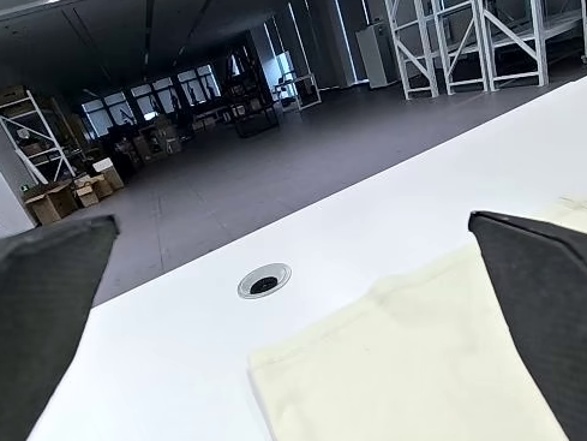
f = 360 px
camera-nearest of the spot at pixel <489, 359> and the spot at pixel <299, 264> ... spot at pixel <489, 359>
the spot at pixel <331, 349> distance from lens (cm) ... 29
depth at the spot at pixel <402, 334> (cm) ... 27
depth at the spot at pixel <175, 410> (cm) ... 29
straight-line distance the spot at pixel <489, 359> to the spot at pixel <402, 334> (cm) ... 6
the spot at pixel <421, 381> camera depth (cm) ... 23
